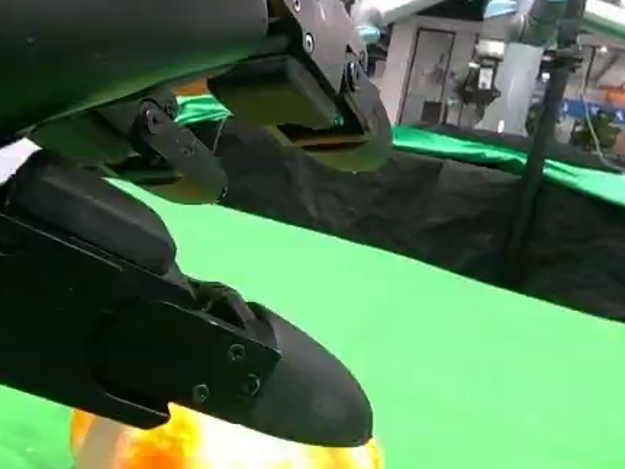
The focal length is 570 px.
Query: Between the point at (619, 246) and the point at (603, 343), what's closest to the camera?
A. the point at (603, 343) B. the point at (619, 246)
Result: A.
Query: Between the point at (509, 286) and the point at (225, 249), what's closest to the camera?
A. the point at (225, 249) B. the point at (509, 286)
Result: A.
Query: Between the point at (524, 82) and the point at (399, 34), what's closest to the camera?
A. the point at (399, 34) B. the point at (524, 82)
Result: B.
